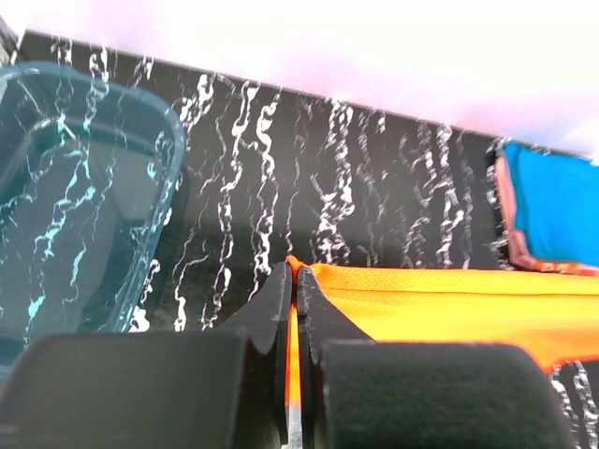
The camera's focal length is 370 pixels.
- What's the camera depth reading for the tub at (75, 196), in cm? Don't use digits.
- fifty centimetres
- How far is the tub at (75, 196) to the cloth at (449, 304), in cm? Don't use digits.
- fifty-one centimetres
- Tell me how far it is between the surface at (109, 254) and the surface at (447, 144). Use cm. Don't use digits.
- sixty-one centimetres
- Looking at this photo, what's the depth of the cloth at (449, 304), in cm? Don't use digits.
- eighteen centimetres
